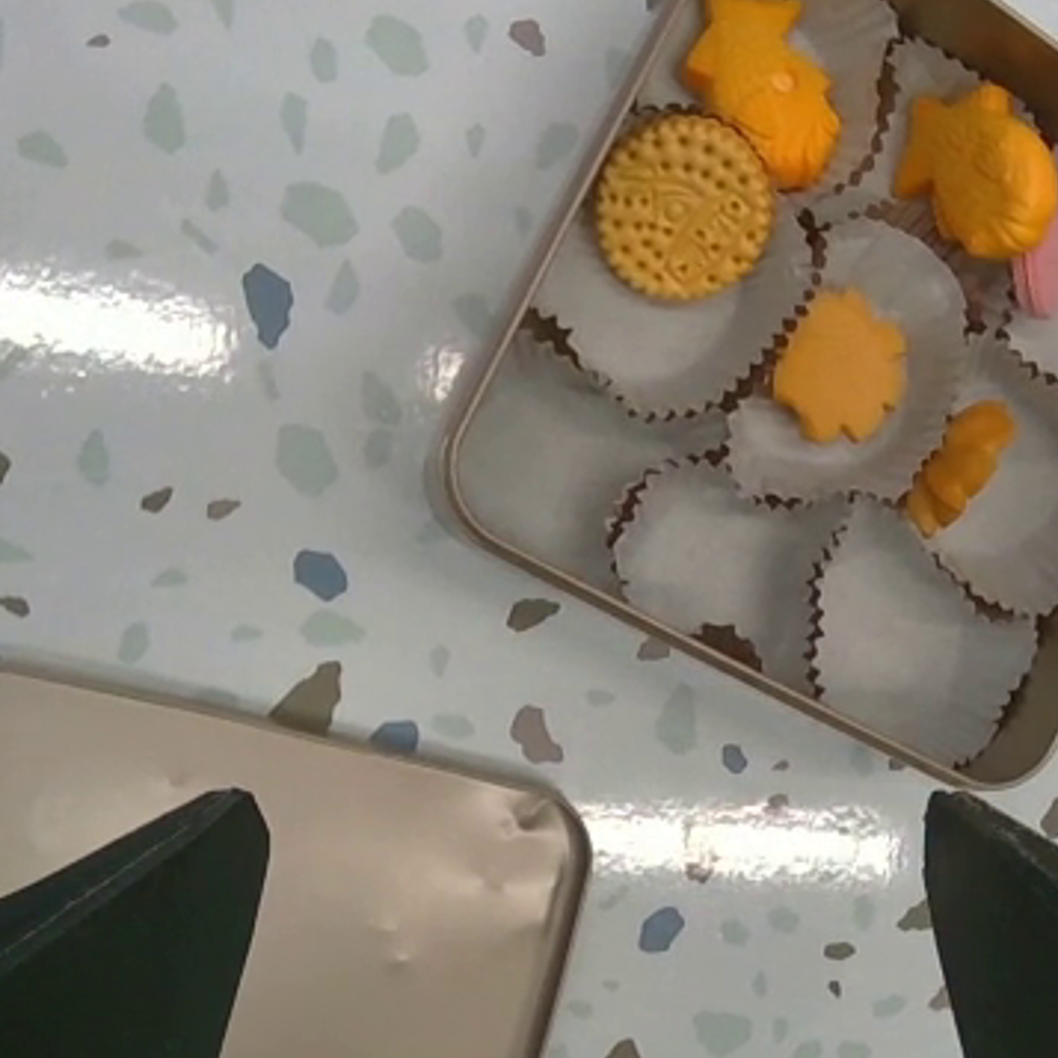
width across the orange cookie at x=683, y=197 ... 1.9 inches
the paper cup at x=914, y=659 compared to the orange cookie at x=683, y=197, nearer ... The orange cookie
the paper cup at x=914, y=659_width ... 2.7 inches
